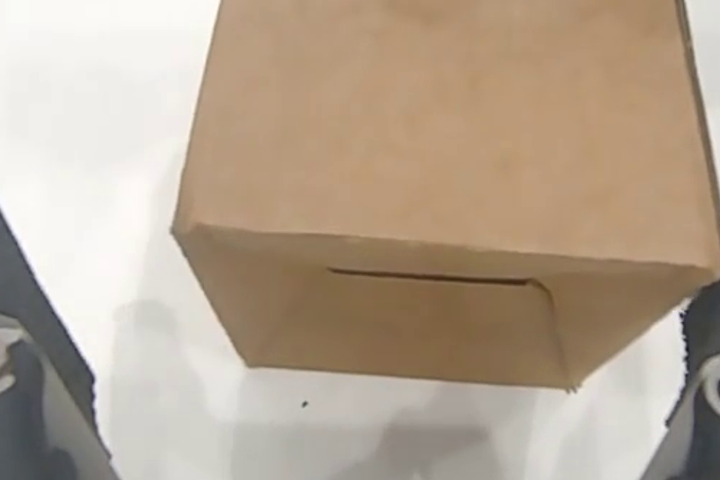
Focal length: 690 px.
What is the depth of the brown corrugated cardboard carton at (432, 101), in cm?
10.3
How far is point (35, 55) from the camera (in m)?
0.21
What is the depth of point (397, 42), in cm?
10.6
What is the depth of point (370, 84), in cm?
10.3
